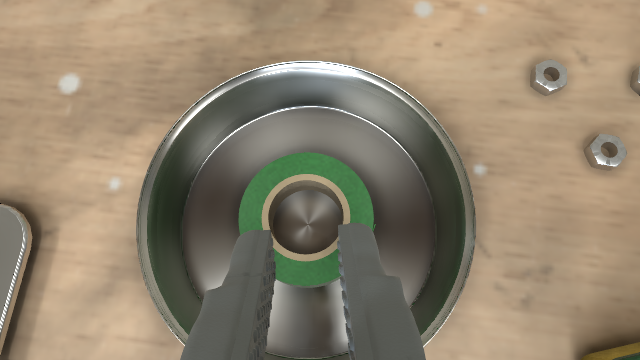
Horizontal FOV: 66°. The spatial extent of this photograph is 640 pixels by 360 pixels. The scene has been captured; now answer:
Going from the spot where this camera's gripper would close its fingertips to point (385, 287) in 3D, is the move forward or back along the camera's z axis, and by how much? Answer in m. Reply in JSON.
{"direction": "back", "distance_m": 0.045}

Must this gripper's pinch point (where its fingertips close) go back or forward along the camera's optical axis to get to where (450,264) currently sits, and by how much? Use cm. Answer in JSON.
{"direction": "forward", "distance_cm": 5.6}

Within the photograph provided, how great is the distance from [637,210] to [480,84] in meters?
0.104

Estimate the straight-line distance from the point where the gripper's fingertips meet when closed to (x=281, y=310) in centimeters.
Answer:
8.1

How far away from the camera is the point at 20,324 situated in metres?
0.250

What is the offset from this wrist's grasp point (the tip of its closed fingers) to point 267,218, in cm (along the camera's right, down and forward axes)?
(-1.9, -0.6, 6.1)

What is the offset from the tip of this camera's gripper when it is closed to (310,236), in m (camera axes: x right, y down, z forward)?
(0.000, 0.005, 0.079)

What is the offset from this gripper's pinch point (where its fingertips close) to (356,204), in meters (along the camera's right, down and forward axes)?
(0.021, -0.012, 0.061)

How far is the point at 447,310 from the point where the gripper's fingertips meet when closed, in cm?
7.8

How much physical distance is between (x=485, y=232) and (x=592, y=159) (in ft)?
0.226

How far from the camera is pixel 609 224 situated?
10.08 inches

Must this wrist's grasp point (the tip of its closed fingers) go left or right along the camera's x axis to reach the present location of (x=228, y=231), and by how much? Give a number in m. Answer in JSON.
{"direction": "left", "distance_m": 0.041}

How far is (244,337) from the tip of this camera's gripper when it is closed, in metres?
0.061

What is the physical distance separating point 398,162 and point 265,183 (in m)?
0.071

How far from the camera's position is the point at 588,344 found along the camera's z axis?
0.790 feet

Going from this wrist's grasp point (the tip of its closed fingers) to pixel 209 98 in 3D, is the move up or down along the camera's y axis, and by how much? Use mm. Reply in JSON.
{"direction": "up", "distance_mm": 62}

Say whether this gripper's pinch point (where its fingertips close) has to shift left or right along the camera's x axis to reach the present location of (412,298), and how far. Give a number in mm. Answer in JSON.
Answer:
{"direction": "right", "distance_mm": 49}

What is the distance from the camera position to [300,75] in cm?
24.3

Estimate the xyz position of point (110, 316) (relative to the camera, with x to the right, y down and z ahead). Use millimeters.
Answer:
(-106, 69, 250)

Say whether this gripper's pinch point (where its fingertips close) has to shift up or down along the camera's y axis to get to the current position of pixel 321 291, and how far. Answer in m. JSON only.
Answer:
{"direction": "down", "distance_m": 0.030}
